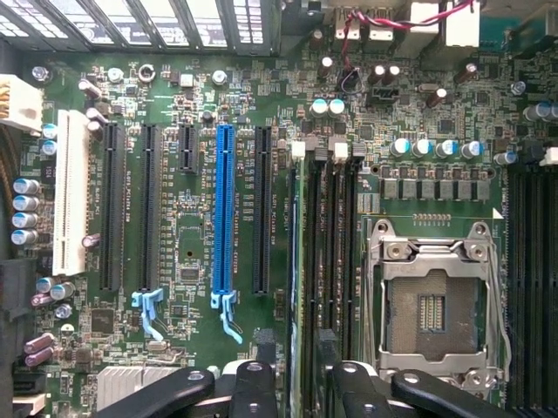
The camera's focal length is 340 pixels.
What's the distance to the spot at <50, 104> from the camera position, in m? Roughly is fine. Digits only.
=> 0.19
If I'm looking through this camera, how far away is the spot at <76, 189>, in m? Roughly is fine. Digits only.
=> 0.18
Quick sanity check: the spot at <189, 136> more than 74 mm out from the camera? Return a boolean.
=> true
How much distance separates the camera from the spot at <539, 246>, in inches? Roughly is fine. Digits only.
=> 8
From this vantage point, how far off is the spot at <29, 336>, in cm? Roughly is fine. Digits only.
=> 18
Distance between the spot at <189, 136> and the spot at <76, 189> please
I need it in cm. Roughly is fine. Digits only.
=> 7
